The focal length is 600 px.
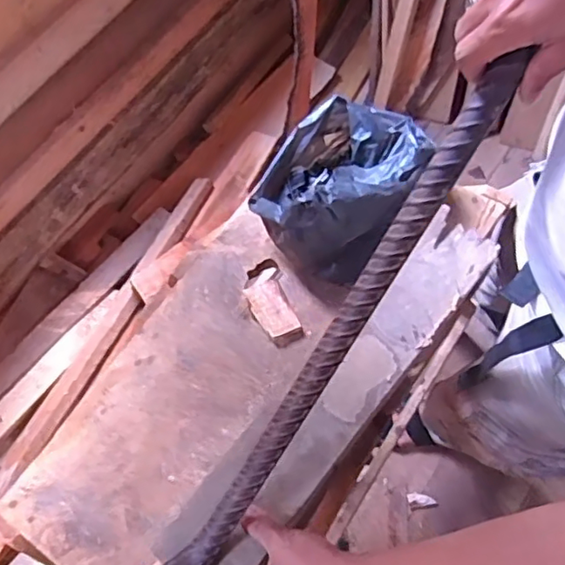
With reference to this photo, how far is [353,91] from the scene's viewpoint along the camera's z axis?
1628mm

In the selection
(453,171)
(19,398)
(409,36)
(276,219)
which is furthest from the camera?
(409,36)

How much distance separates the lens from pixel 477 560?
40.3 cm

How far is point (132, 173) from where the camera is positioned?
1.463 m

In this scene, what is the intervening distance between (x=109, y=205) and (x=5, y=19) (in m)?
0.532

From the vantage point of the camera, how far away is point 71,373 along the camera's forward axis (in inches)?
48.27

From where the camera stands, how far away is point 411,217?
17.06 inches

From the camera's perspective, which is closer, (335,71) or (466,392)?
(466,392)

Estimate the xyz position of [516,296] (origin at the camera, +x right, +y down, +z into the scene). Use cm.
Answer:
(20.0, 1.2, 50.5)

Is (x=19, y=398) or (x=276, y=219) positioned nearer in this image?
(x=276, y=219)

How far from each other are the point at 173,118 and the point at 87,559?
1.069 meters

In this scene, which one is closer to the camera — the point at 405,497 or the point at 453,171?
the point at 453,171

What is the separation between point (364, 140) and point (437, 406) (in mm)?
397

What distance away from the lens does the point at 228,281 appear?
30.44 inches

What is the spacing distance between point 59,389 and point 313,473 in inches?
30.93

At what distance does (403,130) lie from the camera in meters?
0.773

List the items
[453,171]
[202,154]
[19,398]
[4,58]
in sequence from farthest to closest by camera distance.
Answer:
[202,154] > [19,398] > [4,58] > [453,171]

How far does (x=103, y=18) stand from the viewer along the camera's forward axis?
1.097m

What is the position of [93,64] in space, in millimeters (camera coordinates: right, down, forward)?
(-365, -422, 1157)

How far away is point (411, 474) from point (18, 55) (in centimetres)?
108.5

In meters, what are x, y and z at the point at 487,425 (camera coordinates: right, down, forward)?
(0.242, 0.168, 0.705)

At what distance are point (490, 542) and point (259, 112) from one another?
1300mm

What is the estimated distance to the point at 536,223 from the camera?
435mm
